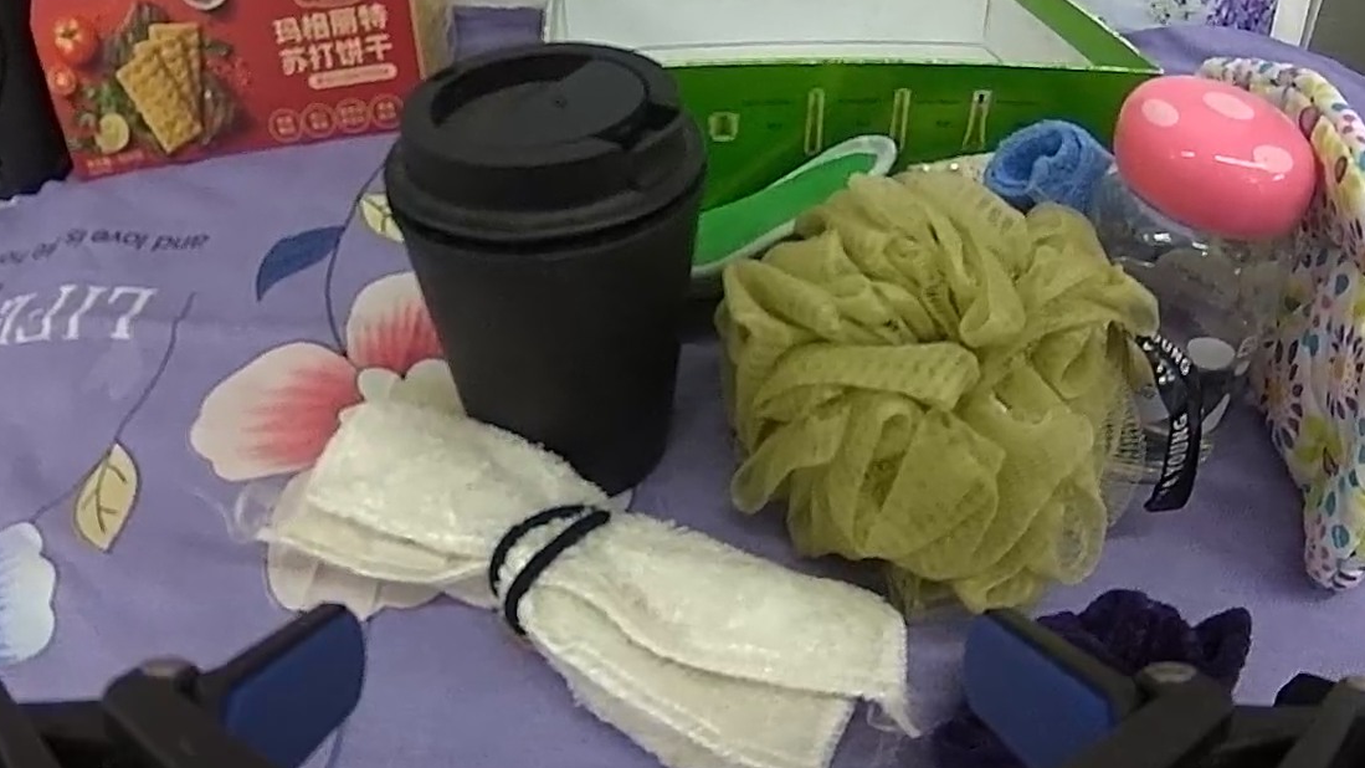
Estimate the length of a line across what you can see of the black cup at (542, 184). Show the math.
Real size ≈ 11.3 cm
Opposite edges: (509, 432), (562, 43)
Size in the image = √((562 - 509)² + (432 - 43)²) = 393 px
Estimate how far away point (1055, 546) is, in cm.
21.6
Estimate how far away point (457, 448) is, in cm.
25.5
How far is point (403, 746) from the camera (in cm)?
21.8
